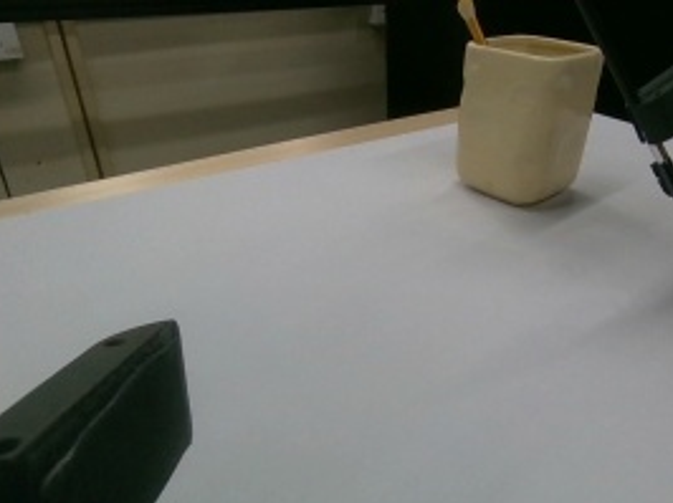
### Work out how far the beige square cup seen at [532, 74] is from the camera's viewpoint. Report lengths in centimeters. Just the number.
37.0

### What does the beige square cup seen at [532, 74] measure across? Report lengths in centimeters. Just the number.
9.8

